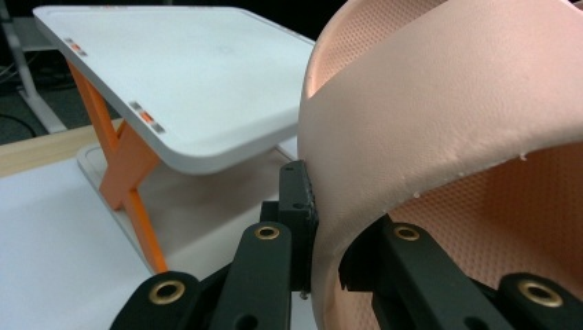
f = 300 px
1. How far into the scene is the spot at <418, 294>, counting from the camera? Answer in a sentence.
It's roughly 5.3 cm from the lens.
2. The spot at <69, 117> to the pink strap at <440, 138>, how far? Tell me briefly.
Looks like 180.2 cm.
3. Report the point-to-point distance between the spot at <488, 26> and the spot at <249, 190>. Tell me briefly.
33.0 cm or so.
4. How far back from the lens is the pink strap at <440, 138>? Tell me briefly.
6.1 cm or so.
5. I want to know how far the spot at <69, 117> is from the camera. Answer in a sentence.
It's roughly 145.3 cm from the lens.
6. From where the camera sits, does the spot at <488, 26> lie nearer than the spot at <567, 274>?
Yes.
7. camera to the spot at <249, 190> distance pls
Tell me briefly.
37.6 cm.
8. Length of the straight line joining the spot at <418, 294> and the spot at <567, 274>? Tell me briefly.
Just about 11.2 cm.
